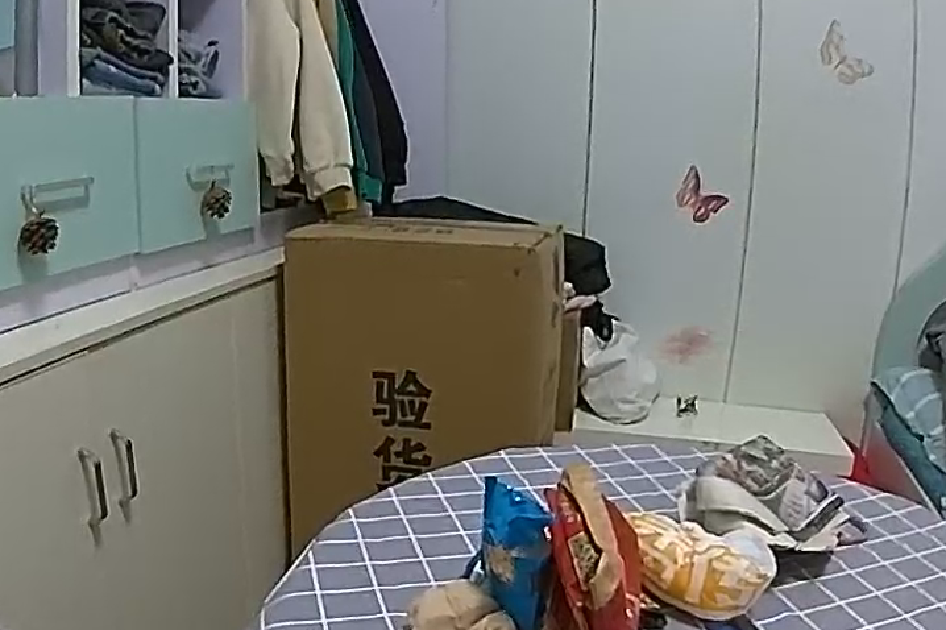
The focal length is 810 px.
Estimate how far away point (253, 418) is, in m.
1.40
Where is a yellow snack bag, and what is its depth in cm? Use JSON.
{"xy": [700, 567], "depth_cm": 47.0}
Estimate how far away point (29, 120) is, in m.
0.92
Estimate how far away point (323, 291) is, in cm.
136.8
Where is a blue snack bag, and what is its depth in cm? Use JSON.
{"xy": [515, 567], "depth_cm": 44.3}
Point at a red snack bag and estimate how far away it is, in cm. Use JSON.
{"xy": [594, 580], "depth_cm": 39.3}
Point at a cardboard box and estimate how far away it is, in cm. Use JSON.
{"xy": [423, 356], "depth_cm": 134.3}
